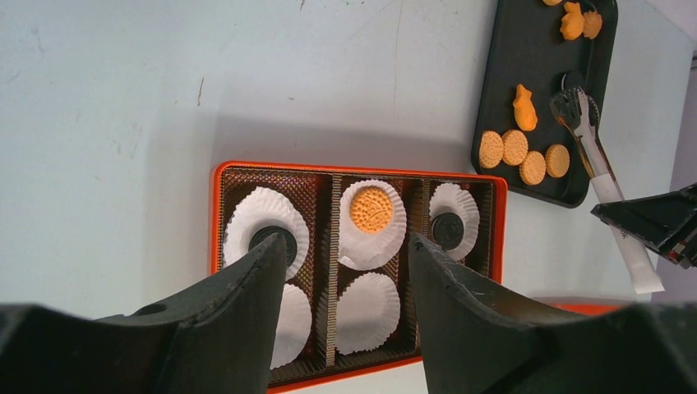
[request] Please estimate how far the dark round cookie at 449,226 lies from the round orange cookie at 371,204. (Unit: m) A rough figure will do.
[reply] 0.11 m
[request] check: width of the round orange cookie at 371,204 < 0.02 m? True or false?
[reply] false
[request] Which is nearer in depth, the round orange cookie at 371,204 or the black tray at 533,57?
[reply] the round orange cookie
